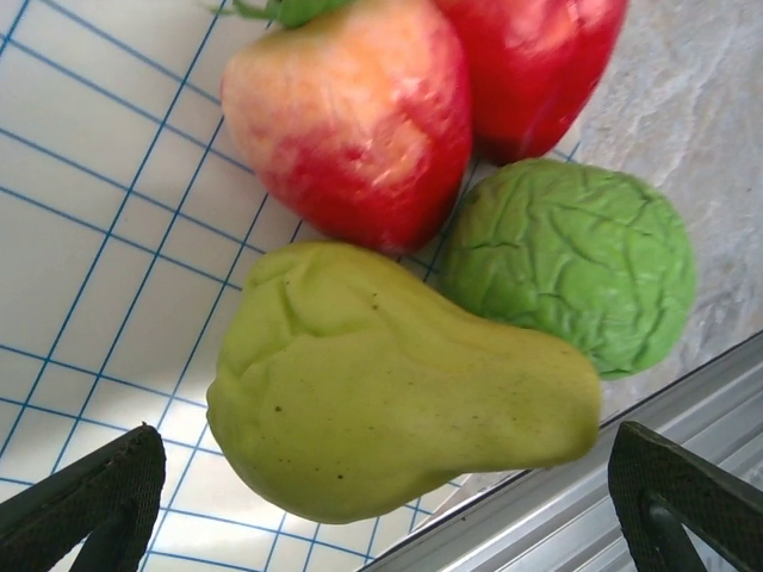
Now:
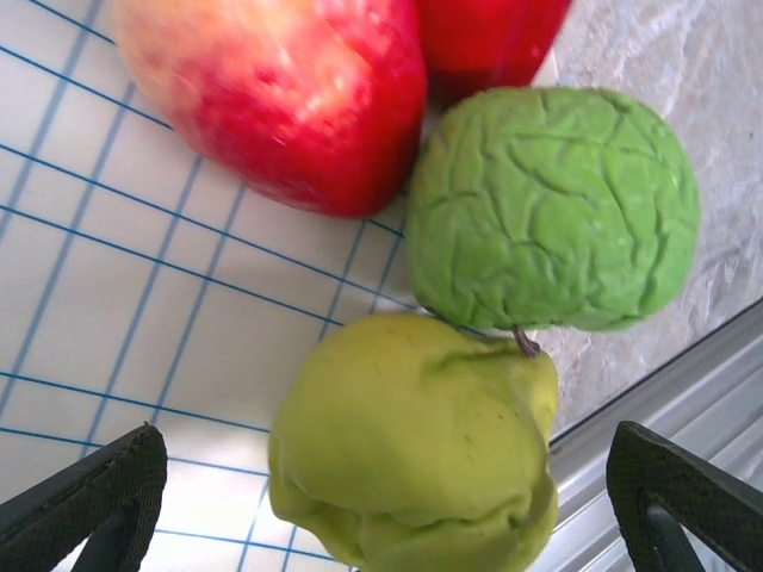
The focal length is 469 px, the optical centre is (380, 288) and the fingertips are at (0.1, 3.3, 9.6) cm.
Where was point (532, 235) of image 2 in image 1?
[557, 290]
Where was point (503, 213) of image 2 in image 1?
[537, 267]
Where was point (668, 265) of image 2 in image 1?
[661, 333]
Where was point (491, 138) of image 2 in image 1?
[536, 202]
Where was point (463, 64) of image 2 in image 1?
[499, 132]
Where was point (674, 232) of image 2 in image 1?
[671, 308]
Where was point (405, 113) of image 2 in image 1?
[452, 174]
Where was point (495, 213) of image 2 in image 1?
[530, 266]
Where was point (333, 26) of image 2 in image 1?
[407, 113]
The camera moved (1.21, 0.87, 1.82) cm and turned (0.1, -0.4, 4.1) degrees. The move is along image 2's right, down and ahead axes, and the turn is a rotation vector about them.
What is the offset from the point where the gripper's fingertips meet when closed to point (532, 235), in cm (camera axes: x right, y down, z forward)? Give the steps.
Match in image 1: (557, 290)
Lens distortion: small
Corrected for the turn = (557, 290) rotated by (-0.1, 0.4, -4.1) degrees = (560, 278)
Disparity in y = 278 - 235 = 43 px
Pixels from centre = 278 - 288 = -10 px
Depth = (focal length * move down - pixels from centre * move ahead) / disparity = (469 * 0.87 - (-10) * 1.82) / 43 = (408.03 - (-18.2)) / 43 = 426.23 / 43 = 9.9 cm
Right of the camera = (x - centre x) * depth / focal length = (532 - 380) * 9.9 / 469 = 3.2 cm
Down from the camera = (y - centre y) * depth / focal length = (235 - 288) * 9.9 / 469 = -1.1 cm
From the fingertips = (right, down, depth) - fingertips = (3.2, -1.1, 9.9) - (0.1, 3.3, 9.6) = (3.1, -4.4, 0.3) cm
If I closed now, would that point be between the fingertips? no
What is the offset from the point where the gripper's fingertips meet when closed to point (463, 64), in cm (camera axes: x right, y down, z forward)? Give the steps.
Match in image 1: (499, 132)
Lens distortion: small
Corrected for the turn = (499, 132) rotated by (-0.1, 0.4, -4.1) degrees = (491, 124)
Disparity in y = 124 - 64 = 60 px
Pixels from centre = 124 - 288 = -164 px
Depth = (focal length * move down - pixels from centre * move ahead) / disparity = (469 * 0.87 - (-164) * 1.82) / 60 = (408.03 - (-298.48)) / 60 = 706.51 / 60 = 11.8 cm
Right of the camera = (x - centre x) * depth / focal length = (463 - 380) * 11.8 / 469 = 2.1 cm
Down from the camera = (y - centre y) * depth / focal length = (64 - 288) * 11.8 / 469 = -5.6 cm
From the fingertips = (right, down, depth) - fingertips = (2.1, -5.6, 11.8) - (0.1, 3.3, 9.6) = (2.0, -8.9, 2.2) cm
If I closed now, would that point be between the fingertips? no
